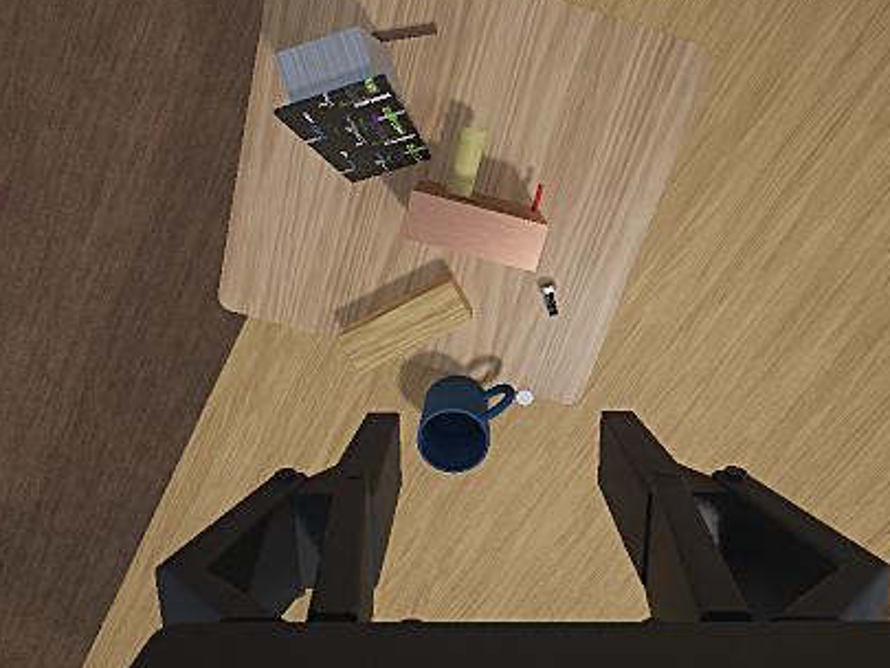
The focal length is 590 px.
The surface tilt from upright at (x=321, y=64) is 90 deg.
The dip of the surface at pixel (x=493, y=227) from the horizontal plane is 0 deg.
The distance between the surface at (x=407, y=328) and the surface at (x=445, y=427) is 13.8 cm.
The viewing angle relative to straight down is 20 deg.
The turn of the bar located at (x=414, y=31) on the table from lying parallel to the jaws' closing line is 7 deg.
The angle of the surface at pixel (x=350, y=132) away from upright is 23 deg.
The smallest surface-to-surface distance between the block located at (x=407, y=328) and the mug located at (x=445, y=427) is 5.5 cm.
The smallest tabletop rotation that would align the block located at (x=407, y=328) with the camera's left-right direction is 28 deg.
